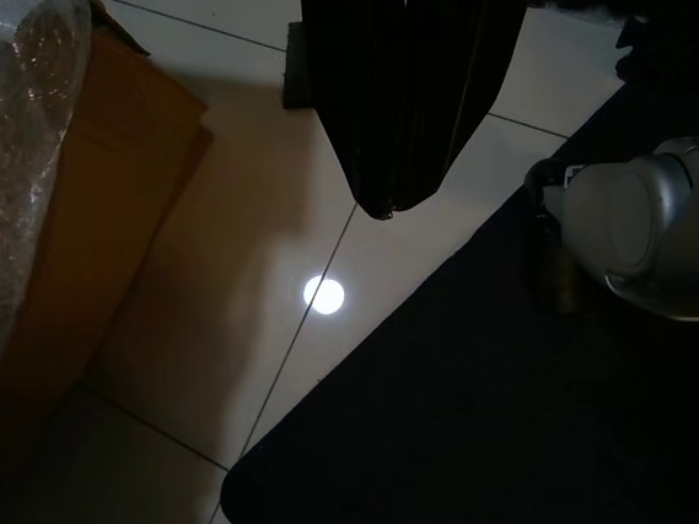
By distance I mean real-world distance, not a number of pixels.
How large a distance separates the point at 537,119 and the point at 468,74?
672 millimetres

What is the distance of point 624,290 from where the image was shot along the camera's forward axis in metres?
0.313

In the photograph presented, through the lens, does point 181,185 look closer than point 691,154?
No

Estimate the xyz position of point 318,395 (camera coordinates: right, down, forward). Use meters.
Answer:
(-0.038, 0.167, 0.625)

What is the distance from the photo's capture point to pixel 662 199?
26.6 cm

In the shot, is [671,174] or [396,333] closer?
[671,174]

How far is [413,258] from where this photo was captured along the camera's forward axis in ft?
2.165

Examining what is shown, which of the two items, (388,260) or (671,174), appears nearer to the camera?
(671,174)

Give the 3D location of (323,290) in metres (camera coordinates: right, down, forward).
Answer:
(-0.035, 0.038, 0.673)

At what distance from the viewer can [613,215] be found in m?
0.313

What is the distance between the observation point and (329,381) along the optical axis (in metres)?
0.628

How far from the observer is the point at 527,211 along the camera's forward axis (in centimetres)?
62.2

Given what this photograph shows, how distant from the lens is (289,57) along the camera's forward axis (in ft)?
2.450

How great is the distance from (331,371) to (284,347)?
7.5cm

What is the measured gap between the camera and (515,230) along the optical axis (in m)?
0.633

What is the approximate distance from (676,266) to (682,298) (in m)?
0.038

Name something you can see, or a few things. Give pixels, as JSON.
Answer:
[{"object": "cardboard box", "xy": [105, 196]}]

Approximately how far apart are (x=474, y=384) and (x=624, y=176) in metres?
0.353
